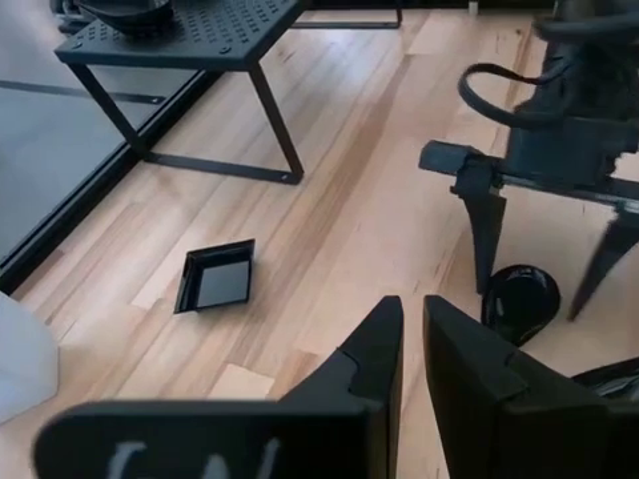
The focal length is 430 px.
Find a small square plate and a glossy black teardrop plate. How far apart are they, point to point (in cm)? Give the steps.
Small square plate: pixel (218, 265), depth ≈ 37.2 cm
Glossy black teardrop plate: pixel (521, 304), depth ≈ 30.1 cm
Gap in the image plane ≈ 23.8 cm
Depth gap = 37.2 − 30.1 = 7.1 cm
Distance = √(gap in the image plane² + depth gap²) = √(23.8² + 7.1²) = 24.8 cm
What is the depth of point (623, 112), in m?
0.213
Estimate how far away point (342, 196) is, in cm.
40.3
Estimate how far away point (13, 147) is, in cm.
229.5
